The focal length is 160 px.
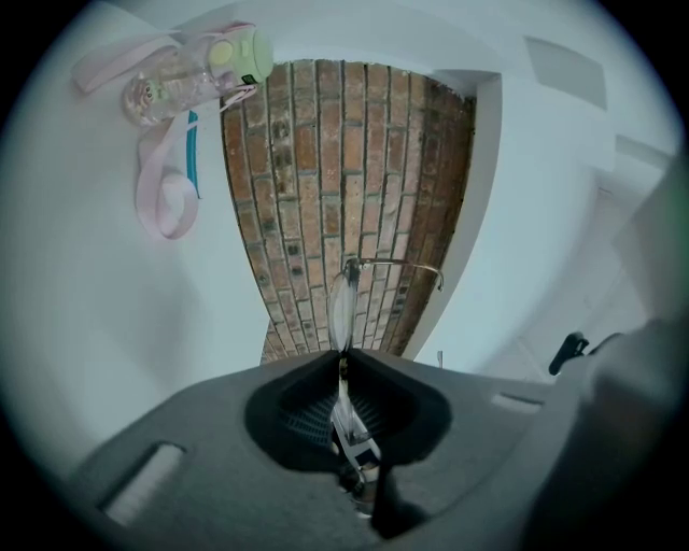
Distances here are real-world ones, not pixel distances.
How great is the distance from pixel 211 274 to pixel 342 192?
0.378m

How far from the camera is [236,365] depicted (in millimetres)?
347

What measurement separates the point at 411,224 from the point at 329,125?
373mm

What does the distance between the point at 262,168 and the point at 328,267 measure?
1.145 ft

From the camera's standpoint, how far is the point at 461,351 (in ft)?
2.742

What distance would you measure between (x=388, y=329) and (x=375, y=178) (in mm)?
736

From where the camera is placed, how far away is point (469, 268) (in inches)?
17.45

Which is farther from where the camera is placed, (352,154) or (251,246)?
(251,246)

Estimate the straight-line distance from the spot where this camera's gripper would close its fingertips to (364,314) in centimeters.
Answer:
63.2

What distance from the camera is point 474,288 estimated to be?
49.9 centimetres

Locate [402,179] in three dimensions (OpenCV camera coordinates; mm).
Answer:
(164, -271, 412)

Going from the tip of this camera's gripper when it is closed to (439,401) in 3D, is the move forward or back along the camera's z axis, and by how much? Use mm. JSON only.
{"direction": "back", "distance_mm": 66}

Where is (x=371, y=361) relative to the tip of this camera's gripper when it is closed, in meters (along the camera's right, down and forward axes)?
(0.007, -0.006, -0.028)

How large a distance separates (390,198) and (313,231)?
9.59 inches

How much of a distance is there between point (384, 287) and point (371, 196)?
1.180 ft

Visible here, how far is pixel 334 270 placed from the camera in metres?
0.549

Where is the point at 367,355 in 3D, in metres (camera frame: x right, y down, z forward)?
(0.013, 0.048, 0.088)

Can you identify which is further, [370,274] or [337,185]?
[370,274]

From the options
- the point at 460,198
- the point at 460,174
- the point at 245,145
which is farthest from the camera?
the point at 460,198

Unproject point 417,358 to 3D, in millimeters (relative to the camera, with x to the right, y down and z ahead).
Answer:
(409, 481, 812)

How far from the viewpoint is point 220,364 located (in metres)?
0.286

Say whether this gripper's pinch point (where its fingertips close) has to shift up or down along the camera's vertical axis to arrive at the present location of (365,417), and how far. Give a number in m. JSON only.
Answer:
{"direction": "down", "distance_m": 0.038}

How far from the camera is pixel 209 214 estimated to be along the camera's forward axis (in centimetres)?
28.2

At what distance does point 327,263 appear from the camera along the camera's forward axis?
0.528m

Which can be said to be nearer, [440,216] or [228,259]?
[228,259]

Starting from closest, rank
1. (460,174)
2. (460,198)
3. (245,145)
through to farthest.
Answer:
1. (245,145)
2. (460,174)
3. (460,198)

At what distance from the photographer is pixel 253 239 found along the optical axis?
437 mm
